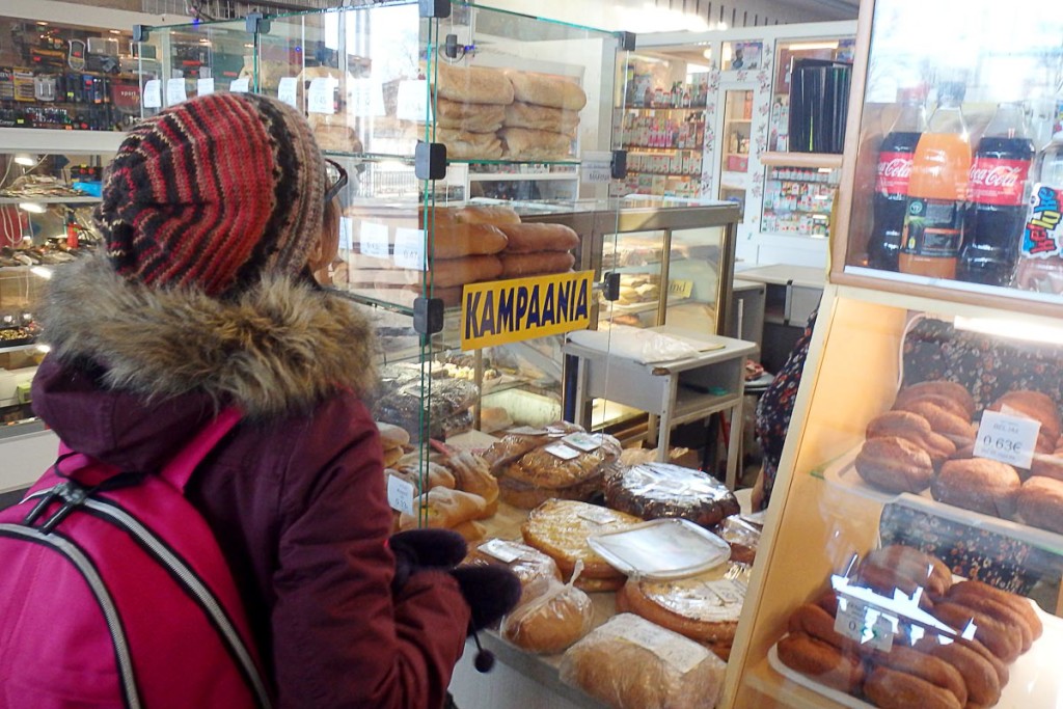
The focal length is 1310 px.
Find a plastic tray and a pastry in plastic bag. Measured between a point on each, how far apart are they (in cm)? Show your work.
Plastic tray: pixel (661, 548), depth ≈ 212.2 cm
Pastry in plastic bag: pixel (549, 619), depth ≈ 194.1 cm
Difference across the image ≈ 19.9 cm
Depth difference = 212.2 - 194.1 = 18.1 cm
Total distance = sqrt(difference across the image^2 + depth difference^2) = sqrt(19.9^2 + 18.1^2) = 26.9 cm
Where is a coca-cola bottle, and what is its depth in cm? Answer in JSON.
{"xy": [997, 198], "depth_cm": 159.3}
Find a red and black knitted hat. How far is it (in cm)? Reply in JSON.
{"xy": [215, 193], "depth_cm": 142.2}
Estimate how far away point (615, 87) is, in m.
2.38
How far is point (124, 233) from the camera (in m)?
1.43
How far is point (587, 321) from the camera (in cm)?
238.6
